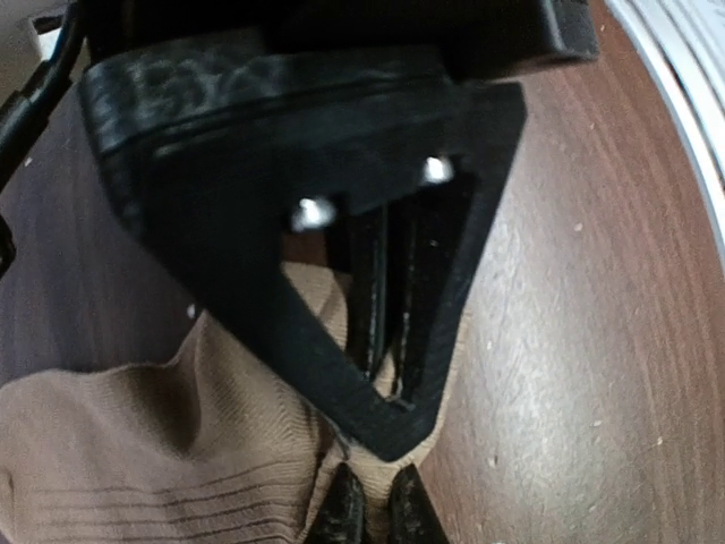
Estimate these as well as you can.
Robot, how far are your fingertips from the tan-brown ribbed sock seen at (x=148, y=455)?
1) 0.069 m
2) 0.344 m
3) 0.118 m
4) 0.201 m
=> 1)
